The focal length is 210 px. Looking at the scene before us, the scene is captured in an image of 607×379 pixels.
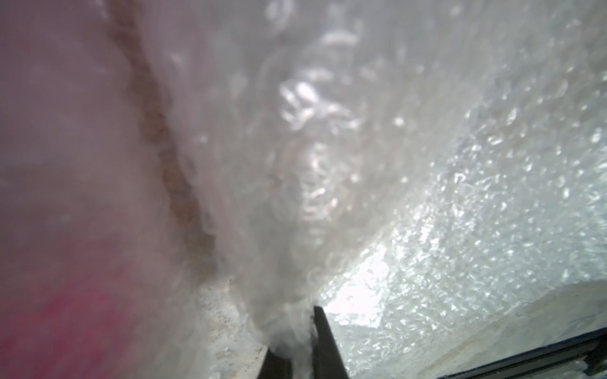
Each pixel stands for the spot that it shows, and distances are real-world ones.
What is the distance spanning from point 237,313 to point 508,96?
0.15 m

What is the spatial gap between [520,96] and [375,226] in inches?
2.90

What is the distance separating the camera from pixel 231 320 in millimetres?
114

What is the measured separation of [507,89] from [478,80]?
14 mm

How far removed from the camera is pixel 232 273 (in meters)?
0.10

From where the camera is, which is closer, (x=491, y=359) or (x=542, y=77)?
(x=542, y=77)

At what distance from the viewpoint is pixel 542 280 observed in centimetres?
14.6

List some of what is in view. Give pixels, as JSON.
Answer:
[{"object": "pink glass", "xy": [66, 321]}]

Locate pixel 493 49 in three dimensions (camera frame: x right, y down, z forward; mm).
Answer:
(68, -47, 74)

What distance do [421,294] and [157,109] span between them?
15.9cm

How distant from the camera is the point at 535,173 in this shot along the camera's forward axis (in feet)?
0.33

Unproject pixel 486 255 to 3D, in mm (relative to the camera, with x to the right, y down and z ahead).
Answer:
(106, 34, 121)

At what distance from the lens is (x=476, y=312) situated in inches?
5.93

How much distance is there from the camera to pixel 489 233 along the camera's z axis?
0.372 ft

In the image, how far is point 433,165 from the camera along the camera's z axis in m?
0.09

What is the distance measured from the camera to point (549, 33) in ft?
0.24

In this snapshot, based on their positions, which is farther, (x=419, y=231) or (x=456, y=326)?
(x=456, y=326)

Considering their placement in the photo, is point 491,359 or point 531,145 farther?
point 491,359
